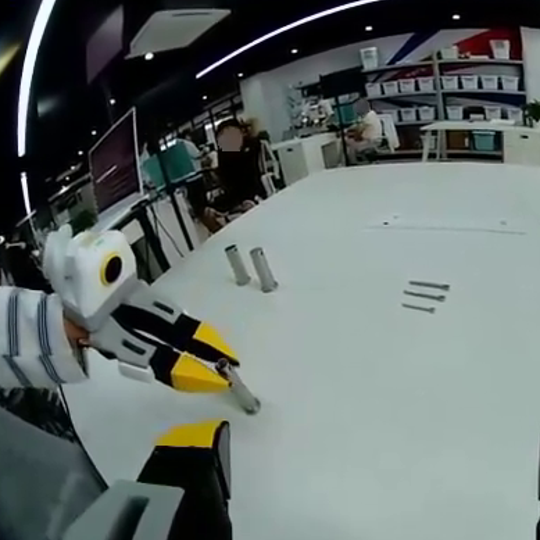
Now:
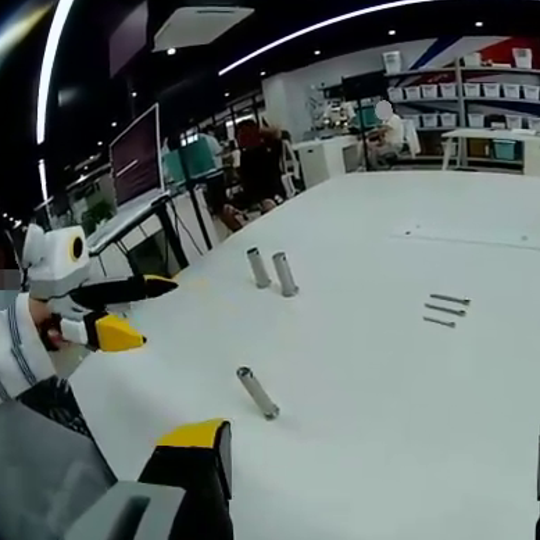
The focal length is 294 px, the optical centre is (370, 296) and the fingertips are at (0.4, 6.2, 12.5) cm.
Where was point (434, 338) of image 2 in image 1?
[414, 325]
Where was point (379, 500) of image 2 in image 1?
[368, 492]
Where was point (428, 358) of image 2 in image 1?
[409, 345]
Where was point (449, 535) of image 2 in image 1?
[442, 529]
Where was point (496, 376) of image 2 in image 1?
[479, 361]
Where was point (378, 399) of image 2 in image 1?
[360, 388]
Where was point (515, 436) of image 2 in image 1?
[502, 425]
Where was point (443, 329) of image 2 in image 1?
[423, 315]
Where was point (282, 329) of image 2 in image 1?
[263, 325]
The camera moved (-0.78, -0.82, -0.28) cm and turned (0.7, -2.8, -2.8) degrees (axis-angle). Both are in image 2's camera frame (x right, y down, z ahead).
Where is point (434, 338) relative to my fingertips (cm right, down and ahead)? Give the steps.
Match in image 1: (414, 325)
Lens distortion: small
With the camera's turn undone = (414, 325) rotated by (-0.7, 2.8, 2.8) degrees = (427, 331)
Shift in x = 427 − 434 = -7 px, too small to triangulate
Depth by eye ≈ 31.5 cm
Right of the camera = (x − centre x) × depth ÷ focal length = (434 − 370) × 31.5 ÷ 294 = 6.9 cm
Down from the camera = (y − centre y) × depth ÷ focal length = (338 − 296) × 31.5 ÷ 294 = 4.5 cm
Offset = (right, down, depth) − fingertips = (6.9, 4.5, 31.5) − (0.4, 6.2, 12.5) = (6.5, -1.7, 19.0) cm
Is that point where the fingertips would close? no
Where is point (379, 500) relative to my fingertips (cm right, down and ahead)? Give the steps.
Match in image 1: (368, 492)
Lens distortion: too large to triangulate
Depth by eye ≈ 17.9 cm
Right of the camera ≈ 0.6 cm
Down from the camera ≈ 15.0 cm
Offset = (right, down, depth) − fingertips = (0.6, 15.0, 17.9) − (0.4, 6.2, 12.5) = (0.2, 8.8, 5.4) cm
Is that point where the fingertips would close? no
